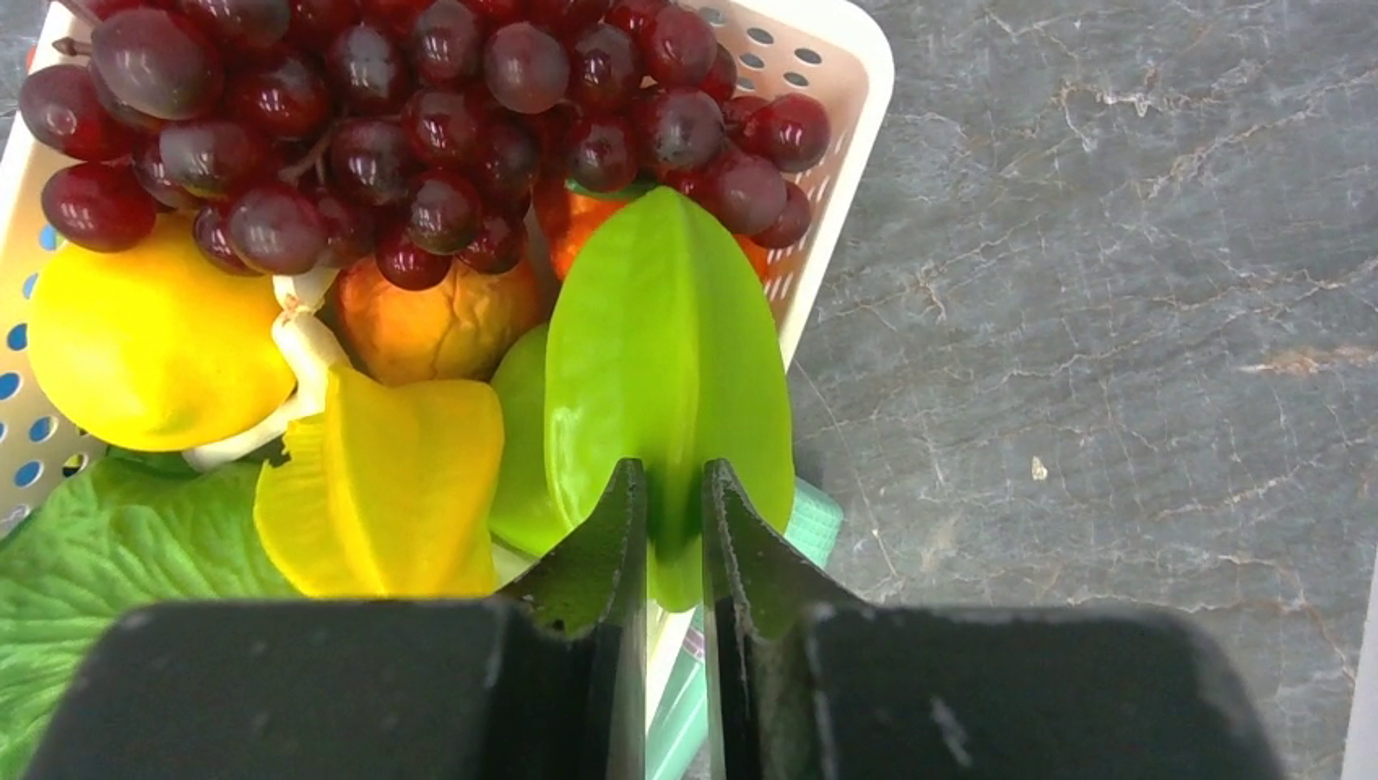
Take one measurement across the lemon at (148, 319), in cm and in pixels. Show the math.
Real size ≈ 5.2 cm
Opposite edges: (128, 250), (187, 448)
Size in pixels = sqrt((187 - 128)^2 + (448 - 250)^2) = 207 px
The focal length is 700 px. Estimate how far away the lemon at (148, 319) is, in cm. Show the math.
Distance from the camera = focal length * real size / size in pixels = 700 * 5.2 / 207 = 17.6 cm
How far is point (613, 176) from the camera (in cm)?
18.4
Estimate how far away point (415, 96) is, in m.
0.167
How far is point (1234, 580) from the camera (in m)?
0.290
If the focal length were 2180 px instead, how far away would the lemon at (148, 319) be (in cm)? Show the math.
Distance from the camera = focal length * real size / size in pixels = 2180 * 5.2 / 207 = 54.8 cm
